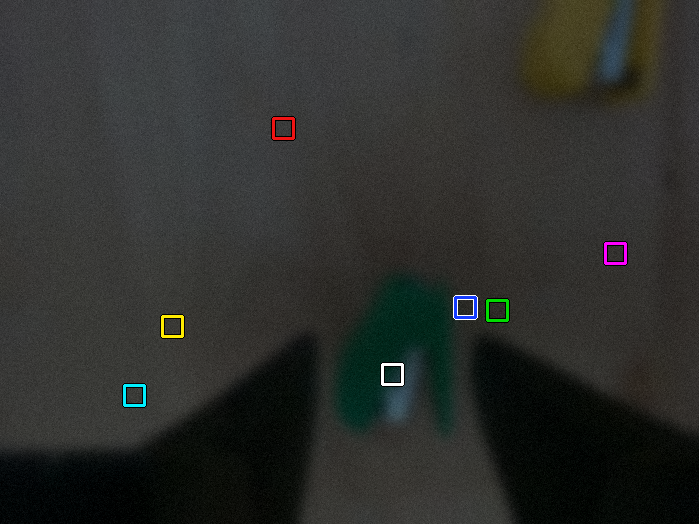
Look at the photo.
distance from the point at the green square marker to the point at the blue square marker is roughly 0.9cm
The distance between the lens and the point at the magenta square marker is 12.4cm.
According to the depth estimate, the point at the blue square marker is 12.6cm from the camera.
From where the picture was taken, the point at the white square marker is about 11.8cm away.
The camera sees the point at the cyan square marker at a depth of 13.2cm.
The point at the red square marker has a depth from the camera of 11.9cm.
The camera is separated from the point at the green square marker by 12.7cm.
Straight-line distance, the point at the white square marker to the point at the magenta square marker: 6.7cm.
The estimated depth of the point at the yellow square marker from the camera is 12.8cm.
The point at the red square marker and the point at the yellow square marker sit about 6.1cm from each other.
